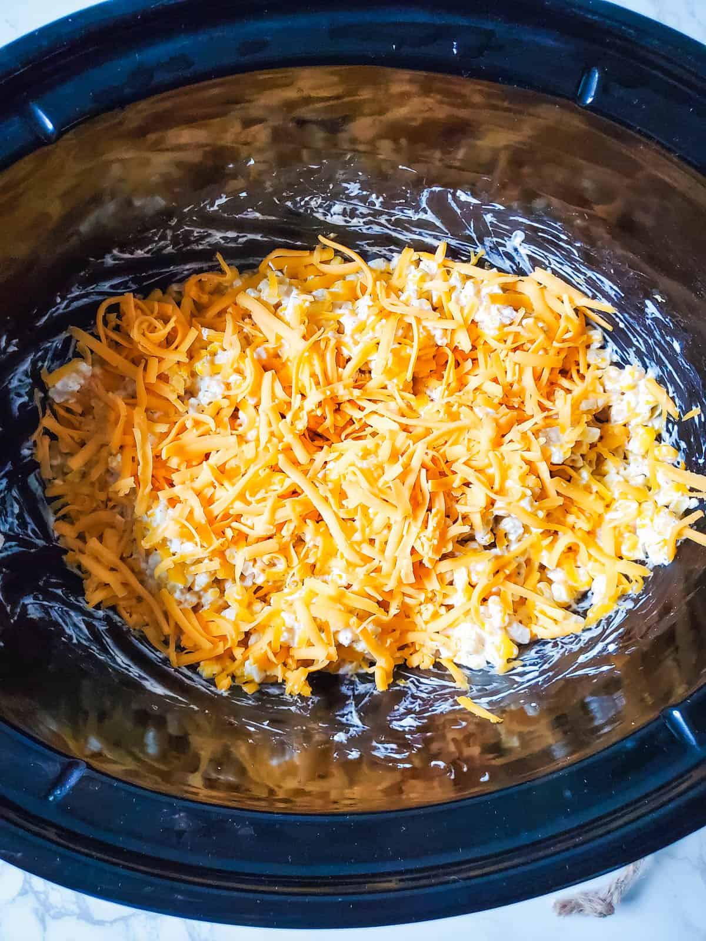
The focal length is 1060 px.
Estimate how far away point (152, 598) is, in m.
0.363
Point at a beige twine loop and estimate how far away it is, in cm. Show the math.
Location: (600, 897)
Edge pixels: (561, 917), (644, 864)
Size in the image = sqrt((644 - 561)^2 + (917 - 864)^2) = 98 px
Actual size ≈ 3.5 cm
Distance from the camera = focal length * actual size / size in the image = 1060 * 3.5 / 98 = 37.9 cm
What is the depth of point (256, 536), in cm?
36.1
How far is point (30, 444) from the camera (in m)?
0.371
